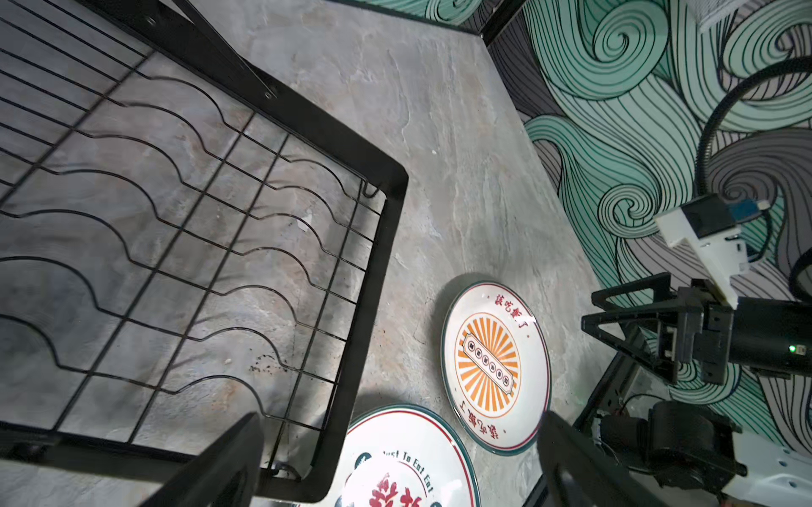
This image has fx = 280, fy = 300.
The along-axis distance from the fingertips to the plate @ (x=495, y=361) works out to 0.222 meters.
The sideways correction needed to align the end effector with the plate @ (x=495, y=361) is 0.128 meters right.
